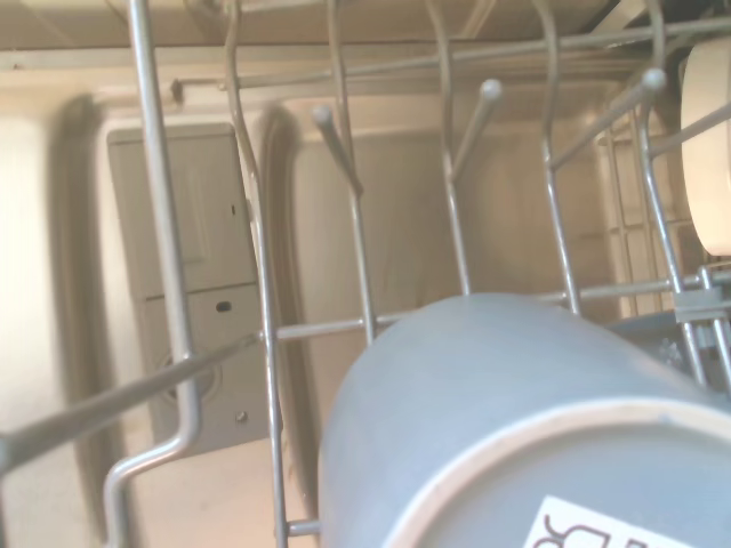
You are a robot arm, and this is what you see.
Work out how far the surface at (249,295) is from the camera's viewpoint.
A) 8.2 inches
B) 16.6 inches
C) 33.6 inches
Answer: B)
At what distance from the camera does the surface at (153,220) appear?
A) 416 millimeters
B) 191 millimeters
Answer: A)
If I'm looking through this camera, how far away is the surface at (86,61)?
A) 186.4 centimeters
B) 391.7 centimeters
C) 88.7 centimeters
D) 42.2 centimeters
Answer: D)
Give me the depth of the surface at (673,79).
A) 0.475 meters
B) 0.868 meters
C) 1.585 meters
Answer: A)
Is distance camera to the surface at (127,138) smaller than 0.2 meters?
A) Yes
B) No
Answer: B)
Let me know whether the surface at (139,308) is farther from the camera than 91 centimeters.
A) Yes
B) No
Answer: B)
